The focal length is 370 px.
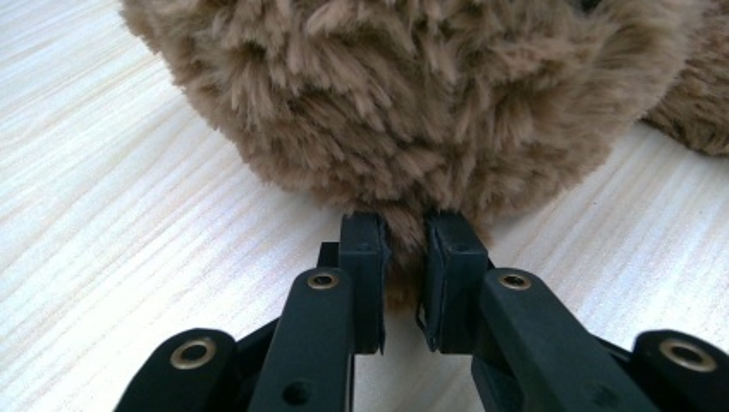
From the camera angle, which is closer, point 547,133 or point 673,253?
point 547,133

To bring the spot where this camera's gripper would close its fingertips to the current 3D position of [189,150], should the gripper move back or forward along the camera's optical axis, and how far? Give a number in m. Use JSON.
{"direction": "forward", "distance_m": 0.037}

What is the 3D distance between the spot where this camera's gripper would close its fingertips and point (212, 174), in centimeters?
7.6

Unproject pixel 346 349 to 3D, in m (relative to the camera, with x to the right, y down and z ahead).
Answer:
(-0.003, 0.020, 0.053)

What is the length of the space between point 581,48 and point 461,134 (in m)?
0.023

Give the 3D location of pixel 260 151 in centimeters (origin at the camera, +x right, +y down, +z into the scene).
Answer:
(-2.2, -1.2, 8.0)

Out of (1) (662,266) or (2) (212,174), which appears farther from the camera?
(2) (212,174)

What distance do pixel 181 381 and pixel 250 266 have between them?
0.232 ft

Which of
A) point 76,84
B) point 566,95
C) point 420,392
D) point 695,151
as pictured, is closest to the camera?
point 566,95

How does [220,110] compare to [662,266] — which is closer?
[220,110]

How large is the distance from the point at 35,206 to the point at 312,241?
0.113 m

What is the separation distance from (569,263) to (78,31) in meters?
0.272

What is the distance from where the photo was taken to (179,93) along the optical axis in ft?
0.559

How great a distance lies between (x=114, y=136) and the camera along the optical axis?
16.0 cm

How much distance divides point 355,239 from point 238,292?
57 millimetres

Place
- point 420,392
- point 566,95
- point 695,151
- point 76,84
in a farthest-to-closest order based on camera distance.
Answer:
point 76,84 > point 695,151 > point 420,392 > point 566,95

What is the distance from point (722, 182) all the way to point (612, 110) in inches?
3.12

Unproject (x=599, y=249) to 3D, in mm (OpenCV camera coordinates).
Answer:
(69, 13, 109)

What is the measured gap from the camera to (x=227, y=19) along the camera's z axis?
0.062m

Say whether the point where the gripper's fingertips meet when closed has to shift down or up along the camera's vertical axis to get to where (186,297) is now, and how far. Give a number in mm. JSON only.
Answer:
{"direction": "down", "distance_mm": 21}

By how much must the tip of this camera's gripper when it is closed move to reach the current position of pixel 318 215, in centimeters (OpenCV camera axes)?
(-2.5, -0.4, 1.2)

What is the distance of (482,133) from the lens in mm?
71

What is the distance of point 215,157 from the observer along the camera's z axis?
0.147 metres

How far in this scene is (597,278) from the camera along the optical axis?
0.105 m

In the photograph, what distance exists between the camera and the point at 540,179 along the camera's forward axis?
86mm

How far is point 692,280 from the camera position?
0.334 feet

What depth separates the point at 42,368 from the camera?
0.110 m
